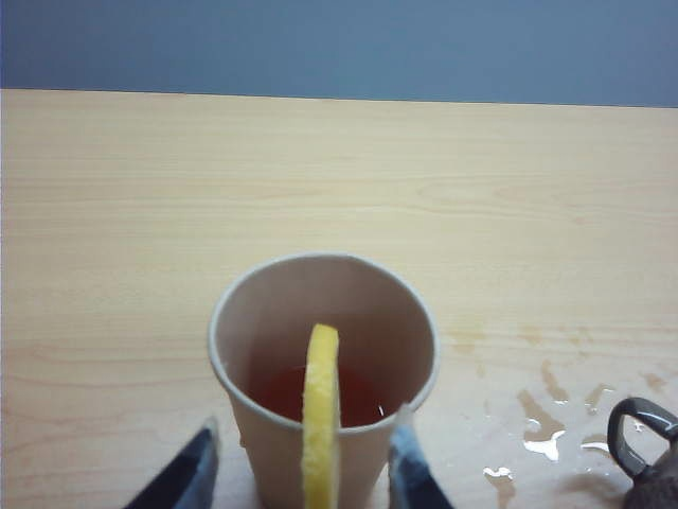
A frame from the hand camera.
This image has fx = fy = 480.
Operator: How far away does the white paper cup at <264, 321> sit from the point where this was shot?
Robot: 18.6 cm
